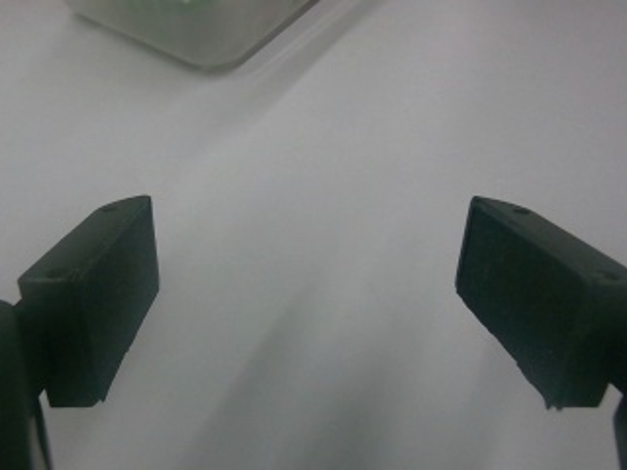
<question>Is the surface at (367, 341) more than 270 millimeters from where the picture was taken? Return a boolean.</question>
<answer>False</answer>
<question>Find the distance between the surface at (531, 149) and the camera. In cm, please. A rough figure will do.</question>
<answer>19 centimeters.</answer>
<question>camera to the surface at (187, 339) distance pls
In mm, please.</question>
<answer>134 millimeters.</answer>
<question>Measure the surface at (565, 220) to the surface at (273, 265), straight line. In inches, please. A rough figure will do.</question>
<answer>4 inches.</answer>
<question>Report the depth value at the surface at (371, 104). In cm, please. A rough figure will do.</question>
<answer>20 centimeters.</answer>
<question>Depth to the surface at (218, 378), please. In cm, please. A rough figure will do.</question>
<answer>13 centimeters.</answer>
